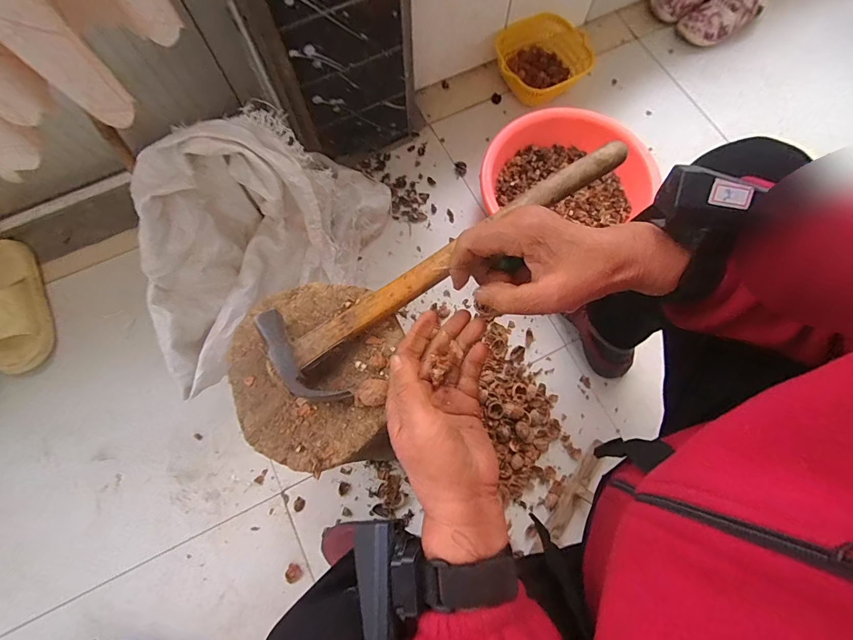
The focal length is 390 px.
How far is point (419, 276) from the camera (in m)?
0.333
